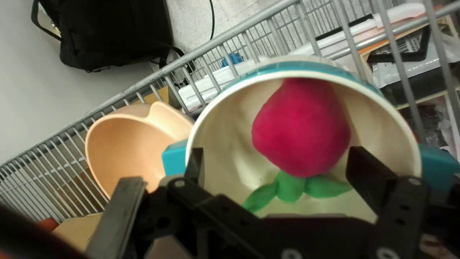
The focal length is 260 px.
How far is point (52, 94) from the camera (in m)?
0.736
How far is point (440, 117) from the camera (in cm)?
50.9
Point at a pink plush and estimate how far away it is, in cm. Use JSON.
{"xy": [300, 128], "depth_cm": 15.2}
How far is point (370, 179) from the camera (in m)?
0.131
